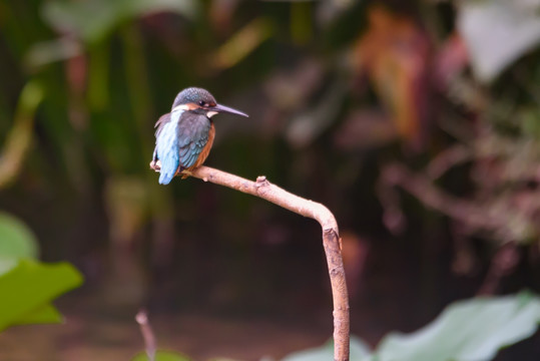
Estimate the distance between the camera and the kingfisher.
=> 106.3 centimeters
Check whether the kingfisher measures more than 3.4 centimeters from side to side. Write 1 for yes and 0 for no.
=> 1
